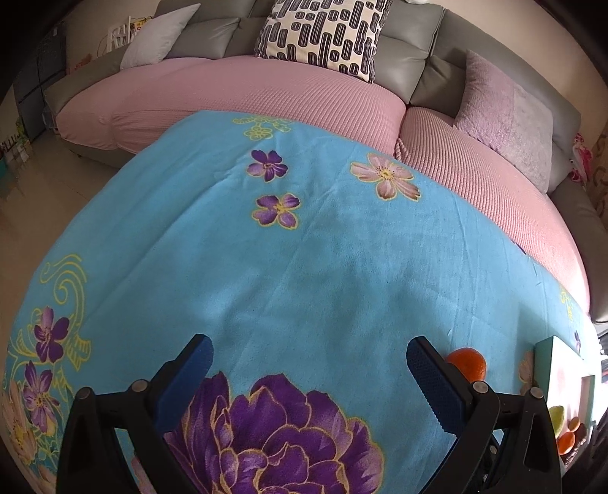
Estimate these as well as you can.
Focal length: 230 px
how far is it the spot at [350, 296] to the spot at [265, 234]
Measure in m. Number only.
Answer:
0.083
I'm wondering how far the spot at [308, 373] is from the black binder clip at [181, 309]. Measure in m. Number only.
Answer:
black binder clip not found
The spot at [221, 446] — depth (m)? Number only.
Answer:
0.102
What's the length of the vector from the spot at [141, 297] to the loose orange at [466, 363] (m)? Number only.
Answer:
0.243
